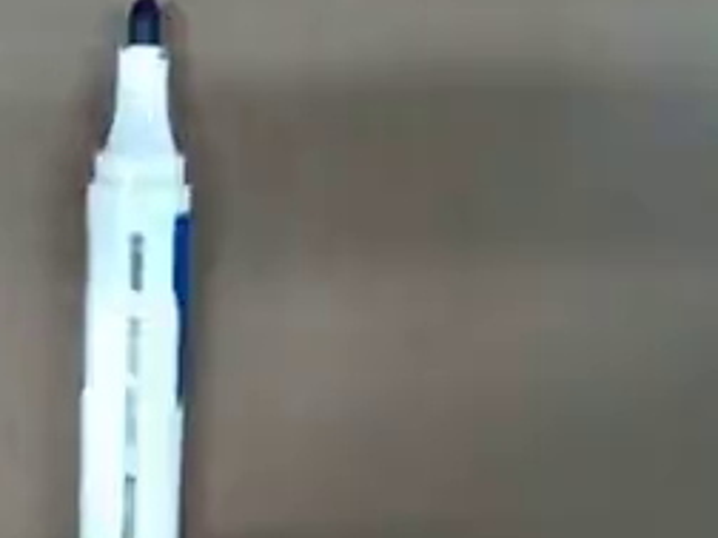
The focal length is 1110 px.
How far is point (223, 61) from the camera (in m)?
0.159
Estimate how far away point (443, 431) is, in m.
0.167
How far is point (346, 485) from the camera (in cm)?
16.8
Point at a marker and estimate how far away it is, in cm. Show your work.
Position in the image: (138, 197)
Opposite edges: (82, 451), (182, 453)
Span in the image = sqrt((182 - 82)^2 + (453 - 451)^2) = 100 px
Physical span ≈ 1.4 cm
Depth = focal length * physical span / span in the image = 1110 * 1.4 / 100 = 15.5 cm
